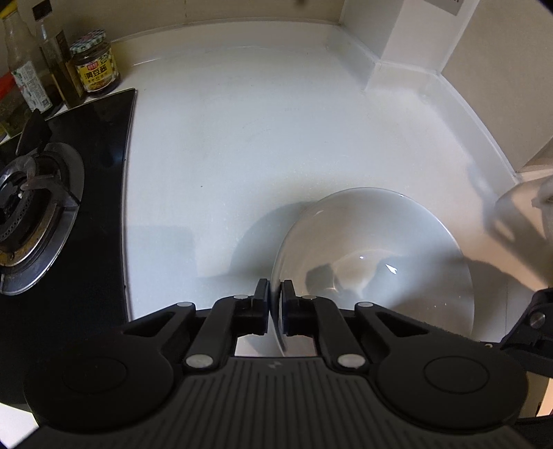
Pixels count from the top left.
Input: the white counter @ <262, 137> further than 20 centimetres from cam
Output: Yes.
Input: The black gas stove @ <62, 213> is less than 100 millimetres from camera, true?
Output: No.
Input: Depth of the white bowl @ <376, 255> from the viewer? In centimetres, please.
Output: 21 centimetres.
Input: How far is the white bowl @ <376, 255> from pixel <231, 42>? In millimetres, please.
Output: 410 millimetres.
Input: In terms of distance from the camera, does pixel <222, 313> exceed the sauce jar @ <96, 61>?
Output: No.
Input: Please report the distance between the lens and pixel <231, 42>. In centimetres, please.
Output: 36 centimetres.
